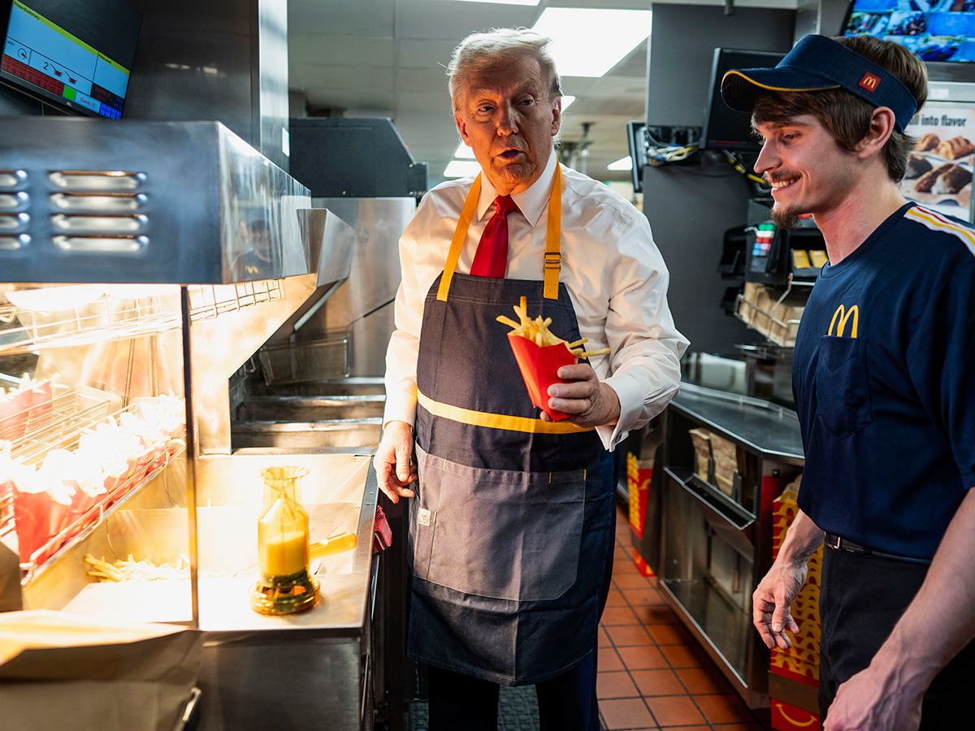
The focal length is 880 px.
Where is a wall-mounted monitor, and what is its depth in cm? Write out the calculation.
Position in the image: (722, 115)
Endpoints: (721, 149), (742, 50)
Size in the image = √((742 - 721)² + (149 - 50)²) = 101 px
Physical size ≈ 30.7 cm
Depth = focal length × physical size / size in the image = 880 × 30.7 / 101 = 267.5 cm
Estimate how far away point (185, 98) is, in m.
1.617
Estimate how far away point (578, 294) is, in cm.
140.2
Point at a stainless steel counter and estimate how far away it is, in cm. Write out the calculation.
Position in the image: (721, 525)
Endpoints: (725, 393), (742, 697)
Size in the image = √((742 - 725)² + (697 - 393)²) = 304 px
Physical size ≈ 79.7 cm
Depth = focal length × physical size / size in the image = 880 × 79.7 / 304 = 230.7 cm
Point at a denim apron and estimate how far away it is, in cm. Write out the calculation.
Position in the image: (501, 486)
Endpoints: (478, 177), (513, 684)
Size in the image = √((513 - 478)² + (684 - 177)²) = 508 px
Physical size ≈ 80.6 cm
Depth = focal length × physical size / size in the image = 880 × 80.6 / 508 = 139.6 cm
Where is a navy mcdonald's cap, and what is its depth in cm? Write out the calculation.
Position in the image: (821, 76)
Endpoints: (725, 74), (907, 88)
Size in the image = √((907 - 725)² + (88 - 74)²) = 183 px
Physical size ≈ 24.2 cm
Depth = focal length × physical size / size in the image = 880 × 24.2 / 183 = 116.4 cm
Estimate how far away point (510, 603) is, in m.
1.373
